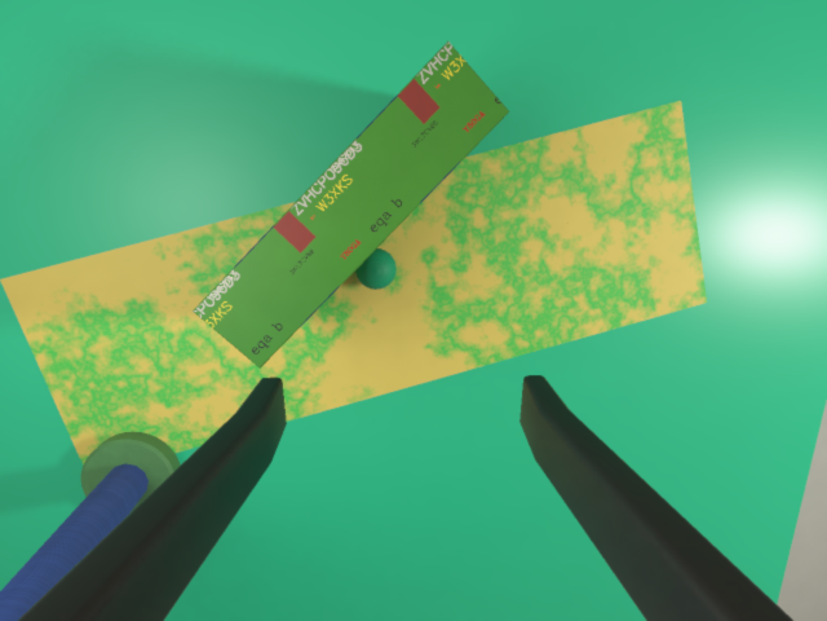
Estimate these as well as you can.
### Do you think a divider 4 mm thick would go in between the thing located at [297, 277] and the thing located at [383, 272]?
yes

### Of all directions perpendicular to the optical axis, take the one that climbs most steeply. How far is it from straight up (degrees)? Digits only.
77

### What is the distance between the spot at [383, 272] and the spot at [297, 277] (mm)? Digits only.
153

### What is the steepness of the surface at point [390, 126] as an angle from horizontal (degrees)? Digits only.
0

